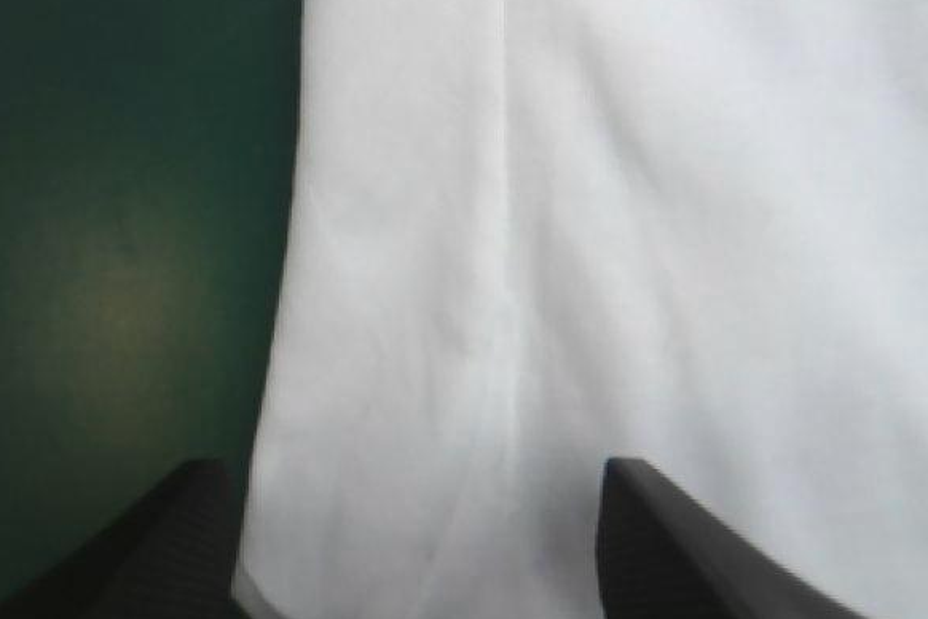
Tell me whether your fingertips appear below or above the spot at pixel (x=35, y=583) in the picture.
In the picture, the fingertips are above the spot at pixel (x=35, y=583).
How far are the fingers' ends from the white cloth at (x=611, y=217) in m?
About 0.063 metres straight-line.
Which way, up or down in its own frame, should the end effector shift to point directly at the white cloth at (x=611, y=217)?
Move up.
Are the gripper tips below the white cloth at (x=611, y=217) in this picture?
Yes.
